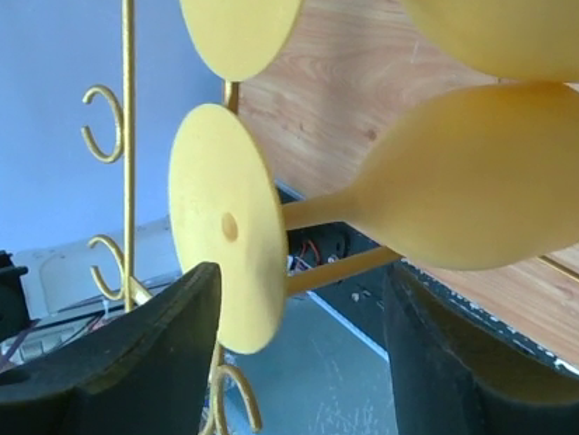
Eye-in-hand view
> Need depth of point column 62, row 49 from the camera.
0.769m
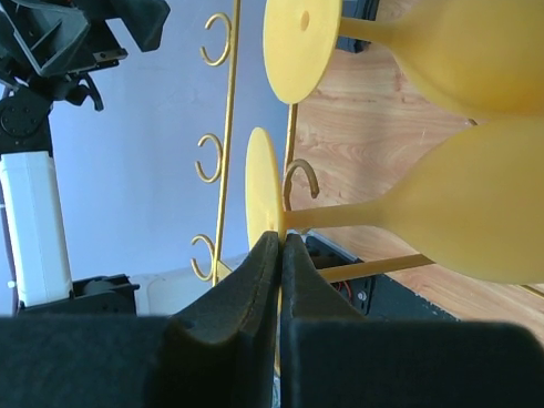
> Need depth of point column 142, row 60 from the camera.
0.810m
